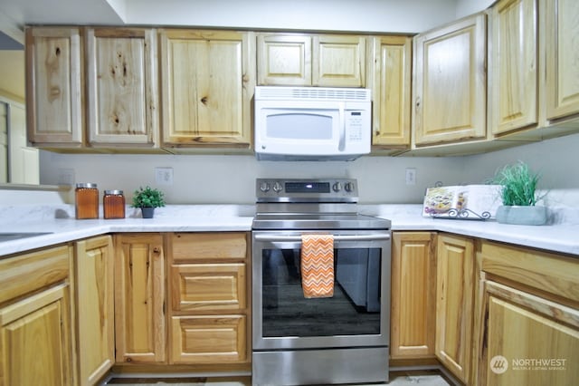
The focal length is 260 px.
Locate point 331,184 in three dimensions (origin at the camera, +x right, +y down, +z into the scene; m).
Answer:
(0.30, -0.06, 1.88)

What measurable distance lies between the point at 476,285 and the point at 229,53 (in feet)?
5.93

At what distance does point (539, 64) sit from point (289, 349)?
70.3 inches

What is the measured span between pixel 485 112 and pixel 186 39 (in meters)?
1.78

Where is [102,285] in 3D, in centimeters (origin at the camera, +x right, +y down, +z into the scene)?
(-91, 45, 128)

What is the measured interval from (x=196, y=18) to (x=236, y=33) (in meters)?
0.26

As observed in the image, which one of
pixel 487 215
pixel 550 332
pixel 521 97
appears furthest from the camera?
pixel 487 215

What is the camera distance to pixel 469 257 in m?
1.22

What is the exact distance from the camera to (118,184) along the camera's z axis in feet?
6.16

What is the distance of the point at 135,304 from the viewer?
1354 mm

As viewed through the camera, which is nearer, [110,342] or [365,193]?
[110,342]

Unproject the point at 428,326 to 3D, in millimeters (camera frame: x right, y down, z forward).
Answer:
(753, 723, 1427)

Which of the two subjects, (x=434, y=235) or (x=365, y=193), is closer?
(x=434, y=235)

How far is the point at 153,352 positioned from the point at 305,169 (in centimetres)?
142

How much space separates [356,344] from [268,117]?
4.44ft

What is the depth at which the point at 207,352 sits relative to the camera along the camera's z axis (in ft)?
4.51

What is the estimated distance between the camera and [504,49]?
135 cm

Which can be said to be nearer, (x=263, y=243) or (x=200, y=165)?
(x=263, y=243)

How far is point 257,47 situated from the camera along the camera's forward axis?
5.33ft

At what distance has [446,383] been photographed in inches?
55.6

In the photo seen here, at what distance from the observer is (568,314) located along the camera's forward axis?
0.81 m

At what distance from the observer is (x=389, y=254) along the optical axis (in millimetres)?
1393

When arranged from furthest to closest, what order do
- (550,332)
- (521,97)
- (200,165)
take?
1. (200,165)
2. (521,97)
3. (550,332)
